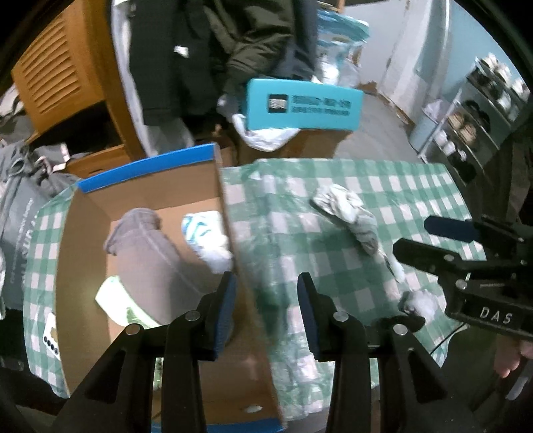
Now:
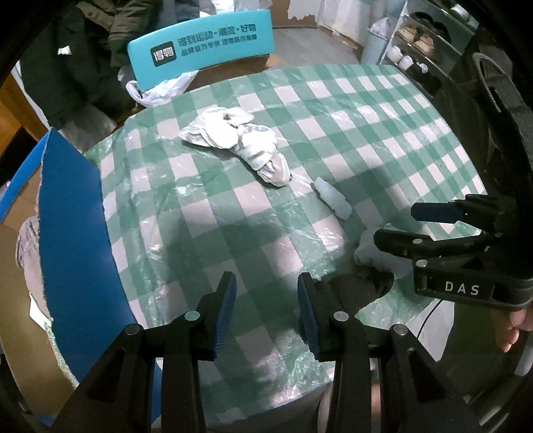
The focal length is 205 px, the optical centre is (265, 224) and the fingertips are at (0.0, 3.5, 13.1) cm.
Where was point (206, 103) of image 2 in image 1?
[324, 174]
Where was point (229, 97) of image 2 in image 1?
[340, 175]
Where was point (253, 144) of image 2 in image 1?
[364, 224]
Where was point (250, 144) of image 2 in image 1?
[362, 224]
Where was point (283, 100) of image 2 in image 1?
[374, 188]
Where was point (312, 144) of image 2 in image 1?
[387, 228]
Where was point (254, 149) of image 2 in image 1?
[365, 228]
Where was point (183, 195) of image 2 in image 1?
[311, 244]
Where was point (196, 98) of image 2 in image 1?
[317, 167]
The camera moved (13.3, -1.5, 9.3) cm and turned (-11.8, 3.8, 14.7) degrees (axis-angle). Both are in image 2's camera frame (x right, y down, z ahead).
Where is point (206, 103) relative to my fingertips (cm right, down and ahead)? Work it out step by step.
In image 1: (324, 174)
Lens distortion: too large to triangulate
Depth ≈ 24.1 cm
Right of the camera ≈ -8.3 cm
Down from the camera ≈ -16.9 cm
From the fingertips = (right, down, depth) - fingertips = (-8.3, -16.9, 24.1) - (0.0, 3.5, 13.1) = (-8.3, -20.4, 11.0) cm
Would closing now pinch that exact spot? no
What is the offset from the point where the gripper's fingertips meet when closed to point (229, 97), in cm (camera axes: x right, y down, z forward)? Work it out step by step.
In image 1: (340, 175)
Lens distortion: too large to triangulate
Depth ≈ 24.7 cm
Right of the camera ≈ -5.1 cm
Down from the camera ≈ -18.0 cm
From the fingertips = (right, down, depth) - fingertips = (-5.1, -18.0, 24.7) - (0.0, 3.5, 13.1) = (-5.1, -21.5, 11.6) cm
Would closing now pinch that exact spot? no
